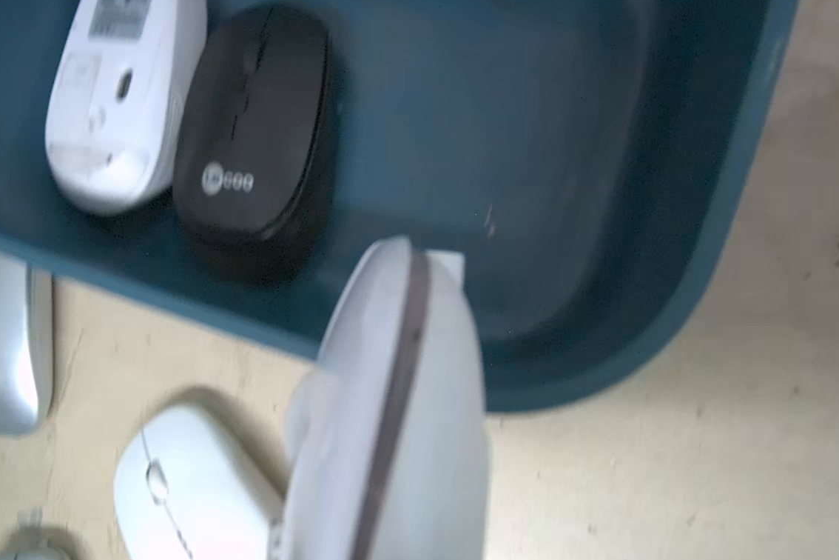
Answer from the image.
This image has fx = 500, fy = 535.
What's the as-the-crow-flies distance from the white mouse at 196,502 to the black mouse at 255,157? Approximately 12.3cm.
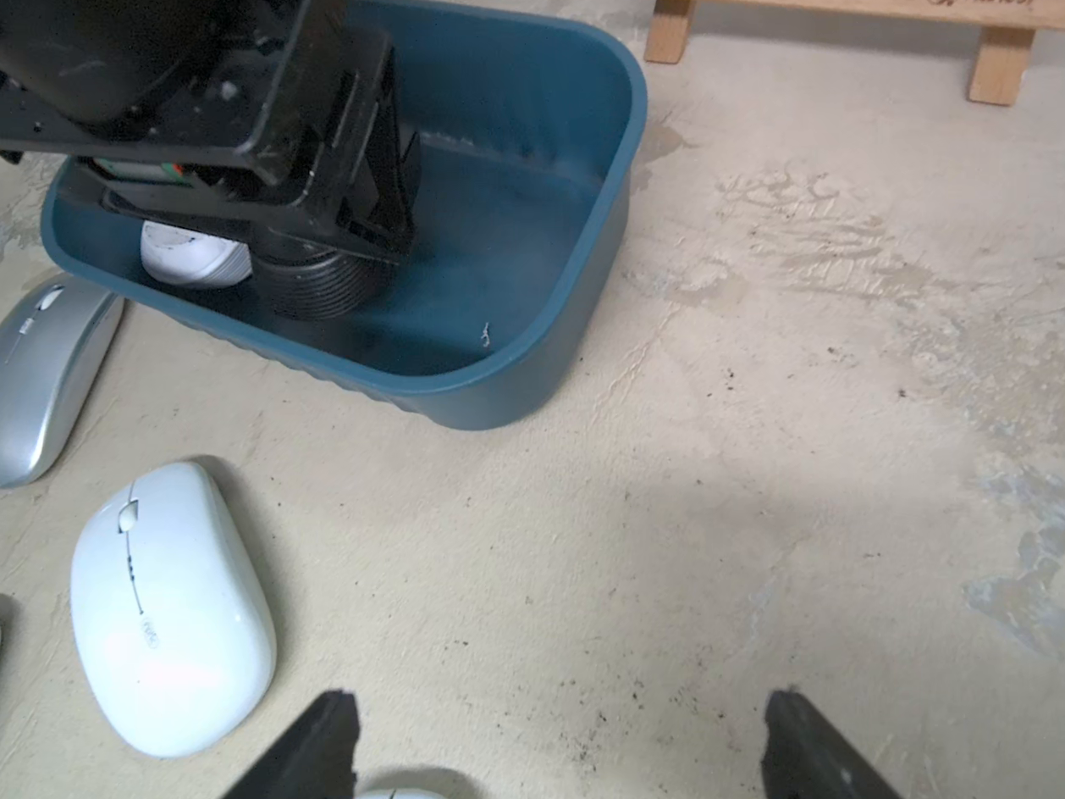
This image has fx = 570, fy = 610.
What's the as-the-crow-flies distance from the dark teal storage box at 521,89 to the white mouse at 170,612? Approximately 24.5cm.
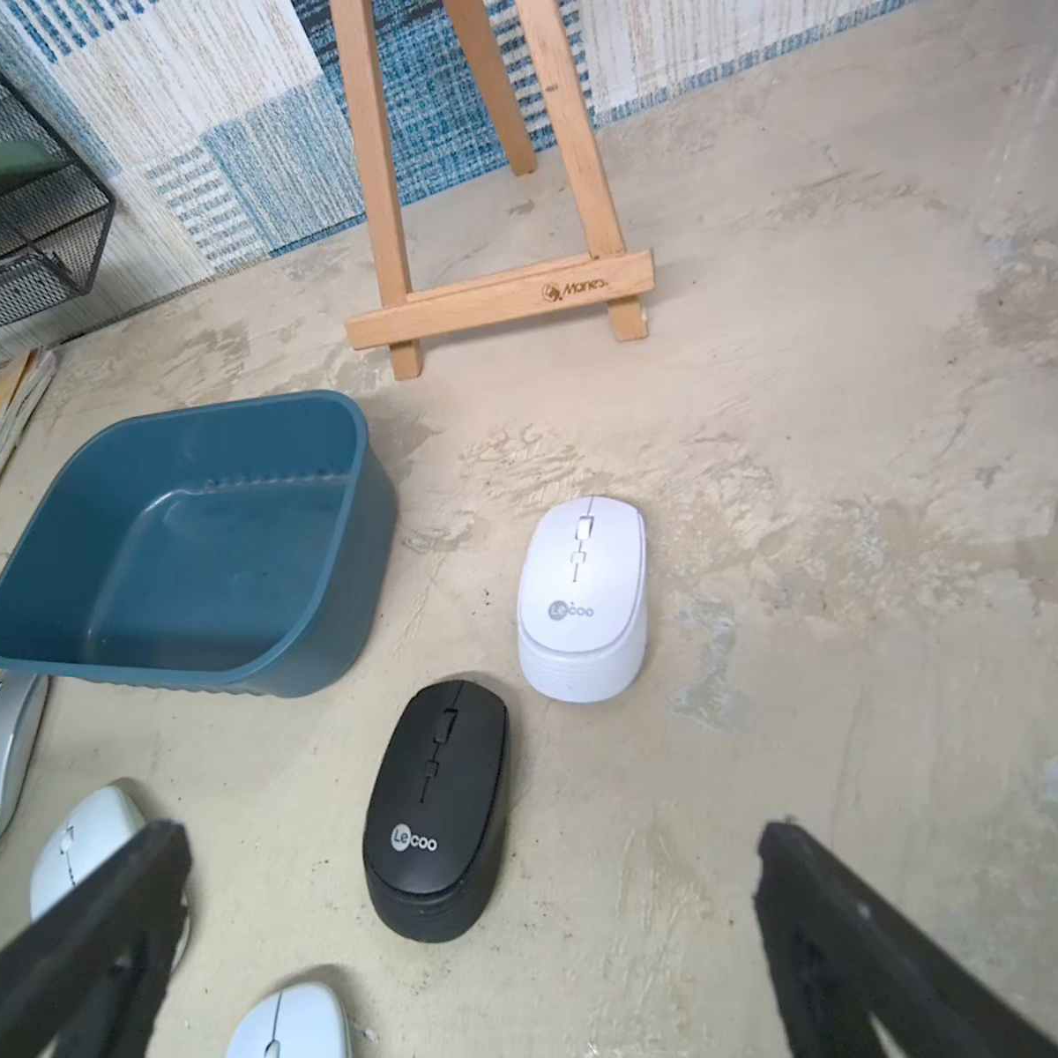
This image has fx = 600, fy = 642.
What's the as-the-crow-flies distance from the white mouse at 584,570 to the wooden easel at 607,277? Approximately 15.8cm.
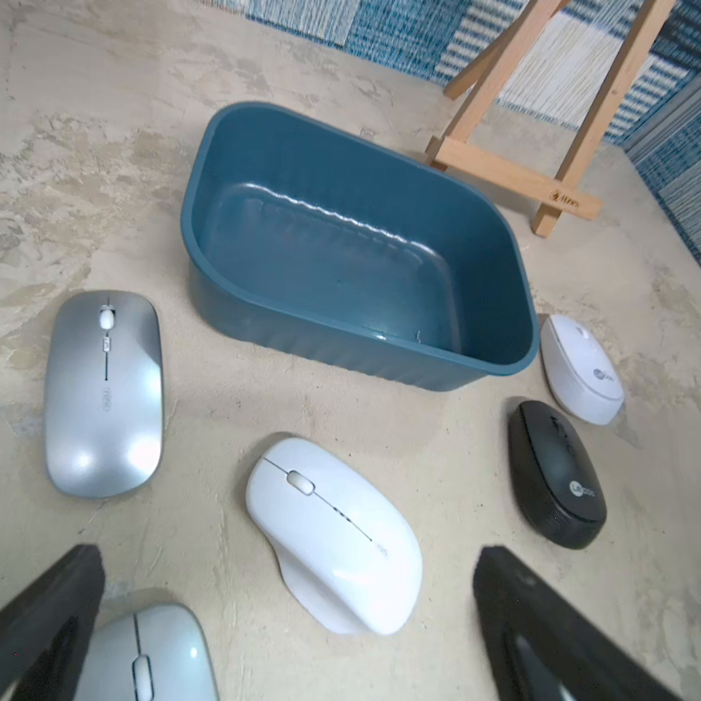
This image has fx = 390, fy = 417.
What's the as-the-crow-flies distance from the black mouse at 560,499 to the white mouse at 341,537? Approximately 16.3cm.
